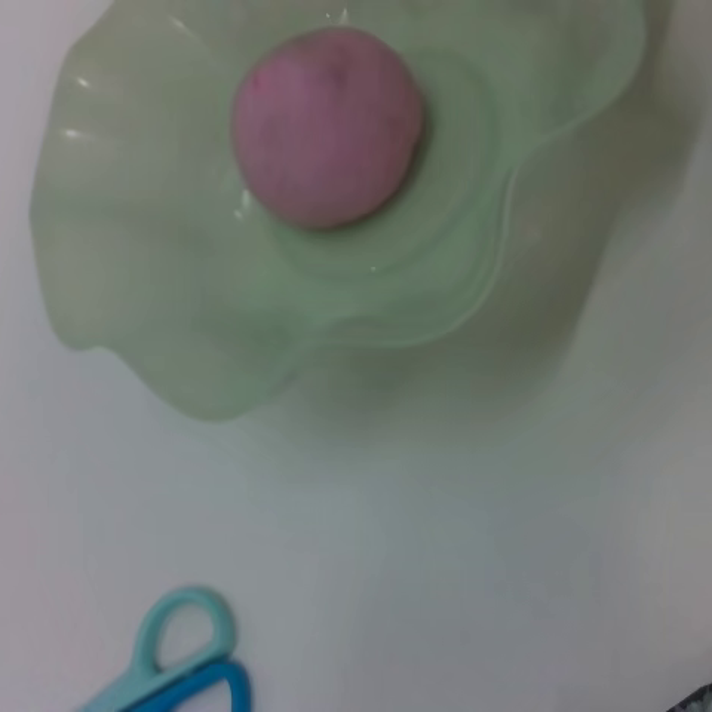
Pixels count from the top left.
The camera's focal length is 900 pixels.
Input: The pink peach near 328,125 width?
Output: 6.4 centimetres
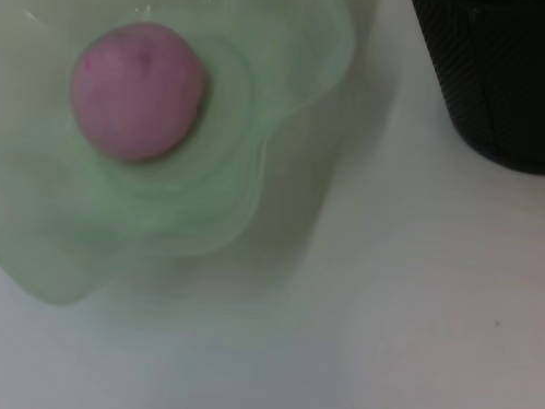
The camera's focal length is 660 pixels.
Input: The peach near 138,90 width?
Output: 6.5 centimetres
